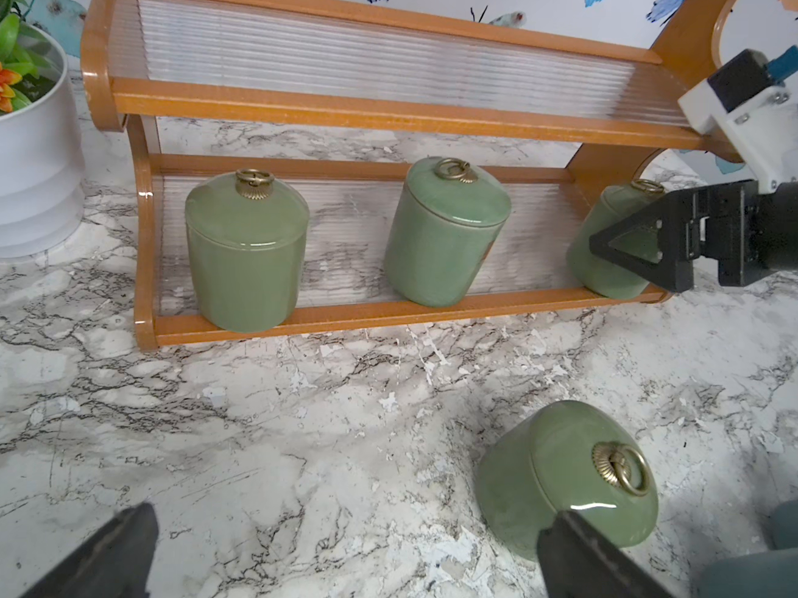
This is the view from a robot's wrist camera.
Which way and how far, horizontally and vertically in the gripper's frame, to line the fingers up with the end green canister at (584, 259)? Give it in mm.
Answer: Go 216 mm to the right and 53 mm down.
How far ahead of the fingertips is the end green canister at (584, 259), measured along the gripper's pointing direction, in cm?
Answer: 28.0 cm forward.
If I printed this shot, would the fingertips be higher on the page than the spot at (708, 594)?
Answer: Yes.
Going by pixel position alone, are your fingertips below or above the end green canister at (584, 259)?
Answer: In the image, the fingertips are below the end green canister at (584, 259).
